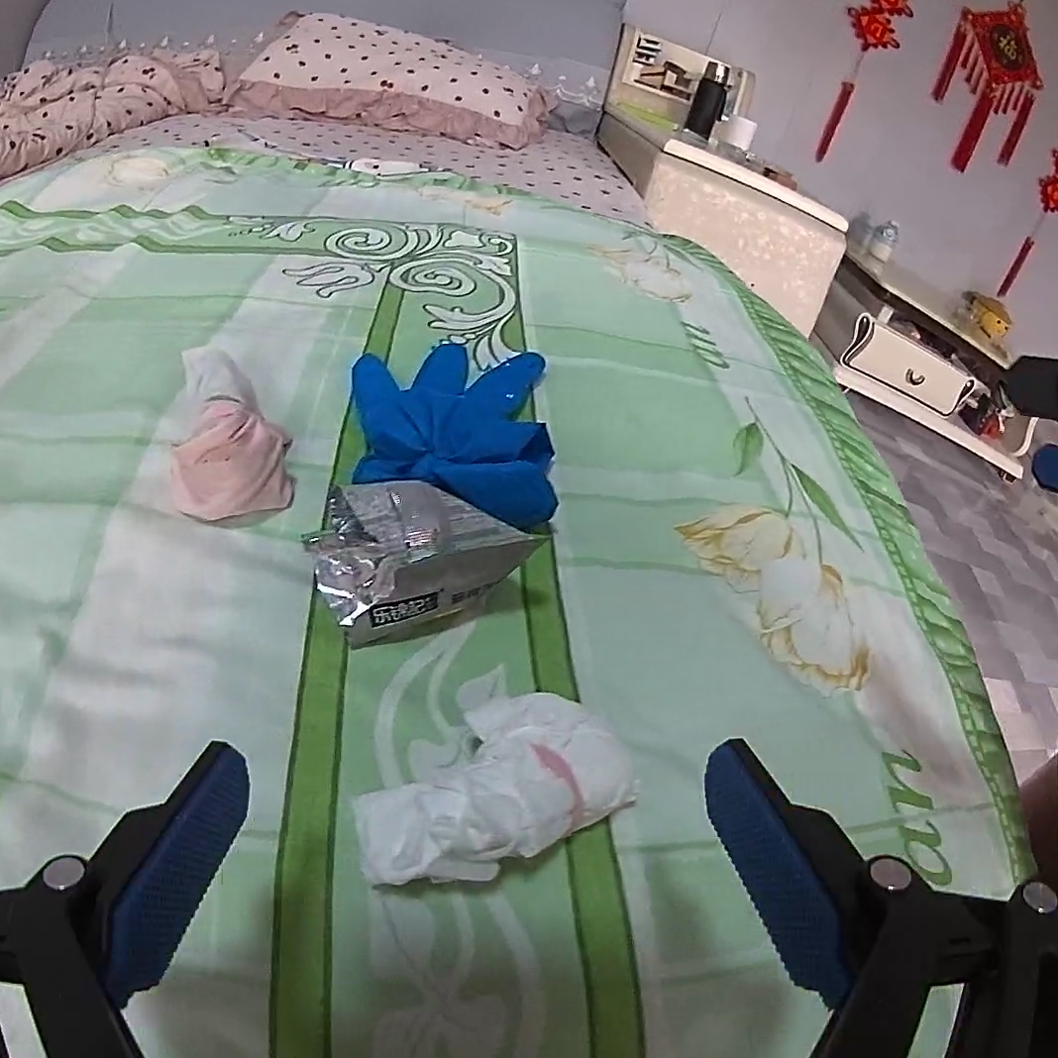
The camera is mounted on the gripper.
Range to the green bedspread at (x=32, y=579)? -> It's about 0.197 metres away.
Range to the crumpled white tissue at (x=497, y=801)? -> It's about 0.153 metres away.
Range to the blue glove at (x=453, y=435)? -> It's about 0.266 metres away.
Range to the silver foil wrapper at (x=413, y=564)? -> It's about 0.207 metres away.
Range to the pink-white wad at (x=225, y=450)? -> It's about 0.219 metres away.
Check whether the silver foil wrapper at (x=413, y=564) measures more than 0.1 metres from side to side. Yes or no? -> No.
